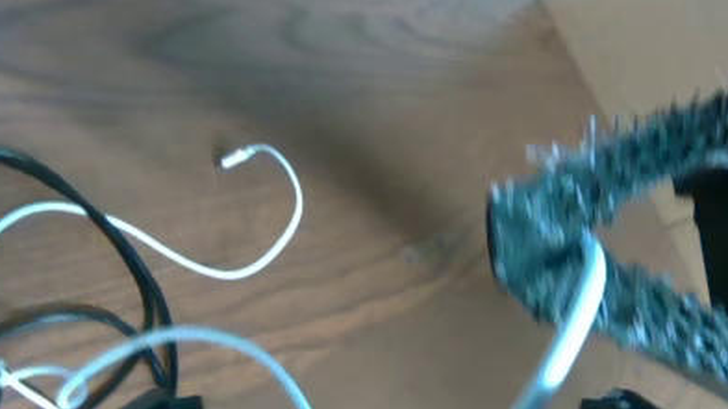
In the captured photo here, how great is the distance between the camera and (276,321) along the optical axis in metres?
0.402

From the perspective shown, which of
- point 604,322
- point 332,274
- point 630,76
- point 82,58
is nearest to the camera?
point 604,322

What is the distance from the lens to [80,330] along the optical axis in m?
0.327

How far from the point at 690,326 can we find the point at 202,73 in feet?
1.355

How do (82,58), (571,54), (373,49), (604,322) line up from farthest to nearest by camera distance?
(571,54)
(373,49)
(82,58)
(604,322)

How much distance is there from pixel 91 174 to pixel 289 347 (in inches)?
6.42

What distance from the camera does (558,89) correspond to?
2.717 feet

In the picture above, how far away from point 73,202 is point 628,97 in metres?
0.765

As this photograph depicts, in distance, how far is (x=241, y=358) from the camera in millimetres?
376

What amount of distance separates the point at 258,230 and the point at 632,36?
66.7 cm

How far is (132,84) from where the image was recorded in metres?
0.413

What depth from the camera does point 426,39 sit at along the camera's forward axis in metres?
0.670

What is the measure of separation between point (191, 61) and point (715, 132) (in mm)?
402

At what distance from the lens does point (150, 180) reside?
391 millimetres

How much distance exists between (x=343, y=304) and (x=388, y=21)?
0.333 metres

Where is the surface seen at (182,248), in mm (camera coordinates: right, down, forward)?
(-113, 28, 383)

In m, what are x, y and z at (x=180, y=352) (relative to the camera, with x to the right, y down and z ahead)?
(-0.106, 0.086, 0.354)

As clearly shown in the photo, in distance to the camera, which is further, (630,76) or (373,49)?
(630,76)

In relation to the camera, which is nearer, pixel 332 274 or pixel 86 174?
pixel 86 174

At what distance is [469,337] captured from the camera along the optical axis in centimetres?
51.0

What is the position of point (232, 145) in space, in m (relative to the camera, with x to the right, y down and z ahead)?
(-0.095, -0.043, 0.443)

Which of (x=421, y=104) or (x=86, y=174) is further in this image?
(x=421, y=104)

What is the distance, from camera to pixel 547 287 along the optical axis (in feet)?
0.299
